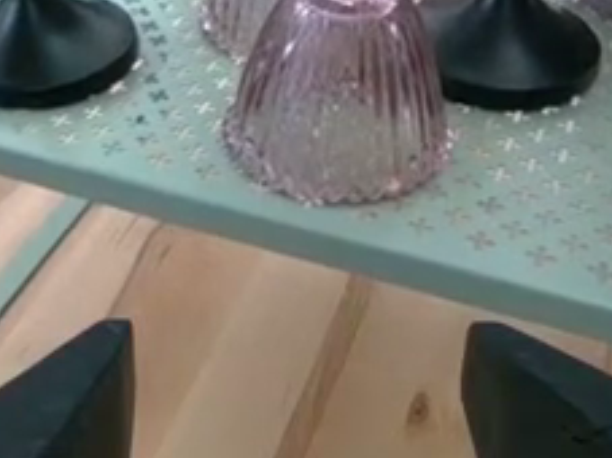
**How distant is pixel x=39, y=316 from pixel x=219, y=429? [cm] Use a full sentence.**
Pixel x=219, y=429 and pixel x=39, y=316 are 10.4 centimeters apart.

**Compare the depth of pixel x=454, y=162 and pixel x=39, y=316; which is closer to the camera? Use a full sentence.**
Of pixel x=454, y=162 and pixel x=39, y=316, the camera is closer to pixel x=454, y=162.

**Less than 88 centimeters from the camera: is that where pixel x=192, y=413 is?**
yep

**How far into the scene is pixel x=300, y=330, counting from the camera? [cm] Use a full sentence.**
Pixel x=300, y=330 has a depth from the camera of 39.4 centimeters.

